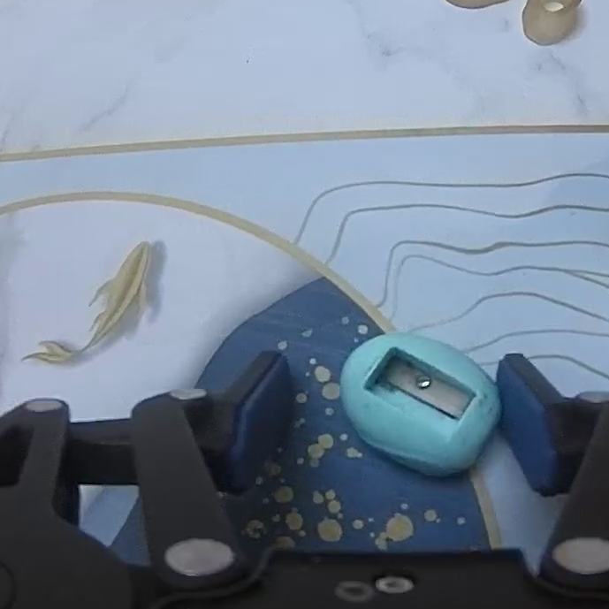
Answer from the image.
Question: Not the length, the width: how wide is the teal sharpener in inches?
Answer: Around 1.5 in.

